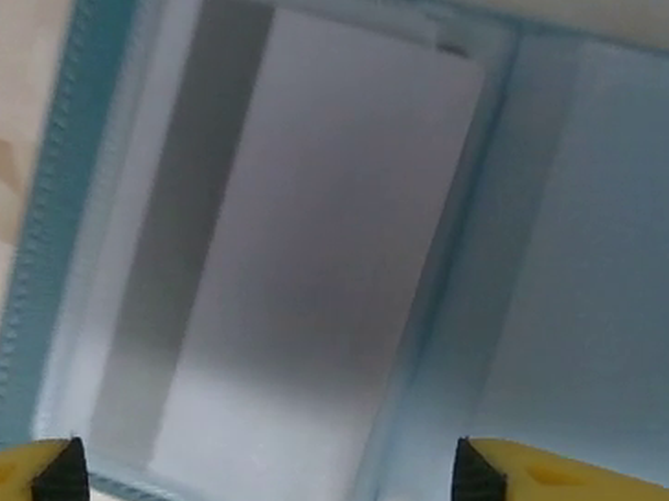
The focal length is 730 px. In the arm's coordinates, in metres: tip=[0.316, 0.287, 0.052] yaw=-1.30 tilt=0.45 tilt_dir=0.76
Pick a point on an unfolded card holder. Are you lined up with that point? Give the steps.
Unfolded card holder: at (653, 250)
Going straight down, the gripper lands at: (310, 398)
Gap right in the picture: about 0.053 m
Gap up in the picture: about 0.027 m
Picture right, in the arm's axes = (cos(yaw), sin(yaw)) = (cos(-1.30), sin(-1.30)) = (0.267, -0.964)
Picture up, in the arm's axes = (-sin(yaw), cos(yaw)) = (0.964, 0.267)
Move = gap right * picture right + gap up * picture up = 0.053 * (0.267, -0.964) + 0.027 * (0.964, 0.267) = (0.040, -0.044) m
New position = tip + move = (0.316, 0.287) + (0.040, -0.044) = (0.356, 0.243) m
Length of the move = sqrt(0.040^2 + (-0.044)^2) = 0.059 m
Lined up (within 0.02 m)? 0.059 >= 0.02, so no
